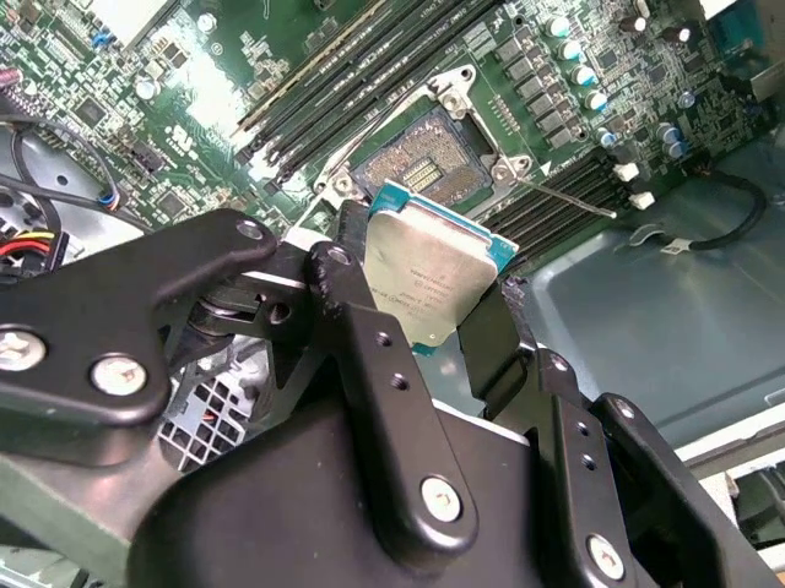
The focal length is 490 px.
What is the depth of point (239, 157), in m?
0.24
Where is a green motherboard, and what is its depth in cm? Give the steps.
Position in the image: (271, 109)
Opposite edges: (38, 116), (774, 116)
Size in pixels = 774 - 38 = 736 px
Physical size ≈ 37.7 cm
Distance = focal length · physical size / size in pixels = 490 · 37.7 / 736 = 25.1 cm
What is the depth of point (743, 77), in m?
0.22
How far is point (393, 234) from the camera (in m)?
0.14
